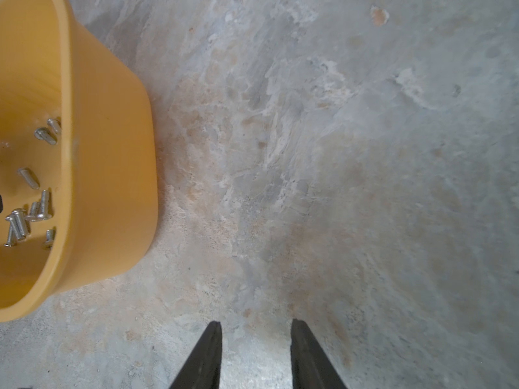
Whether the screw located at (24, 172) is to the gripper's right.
no

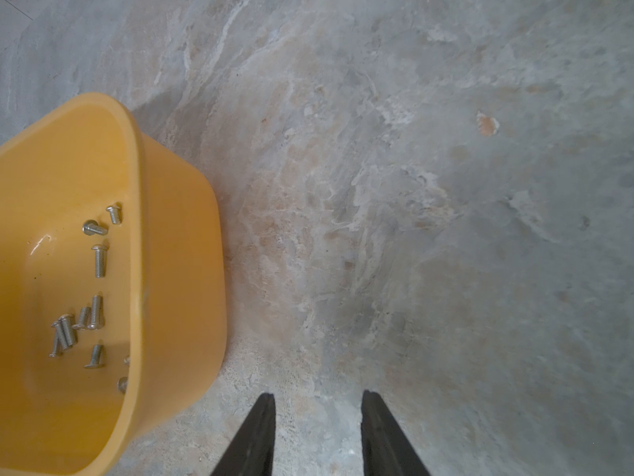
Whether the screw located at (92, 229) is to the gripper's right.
no

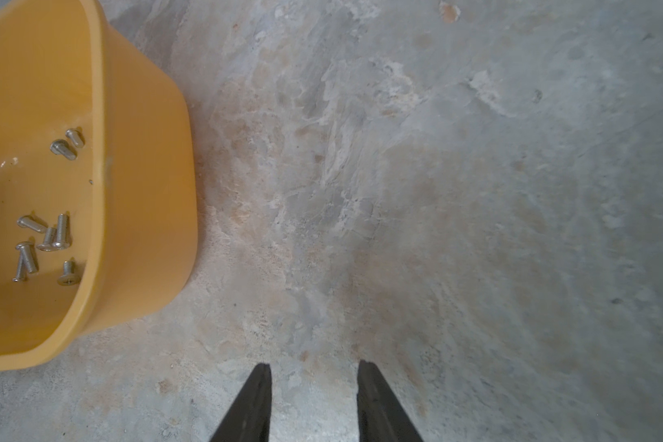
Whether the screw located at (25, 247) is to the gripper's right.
no

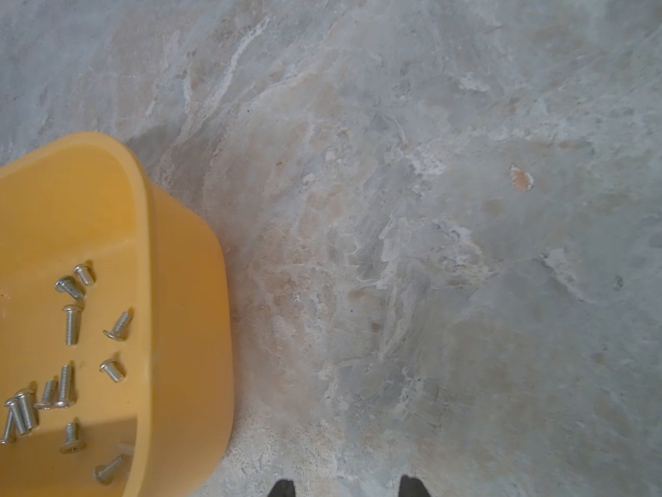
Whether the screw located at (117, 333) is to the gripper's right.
no

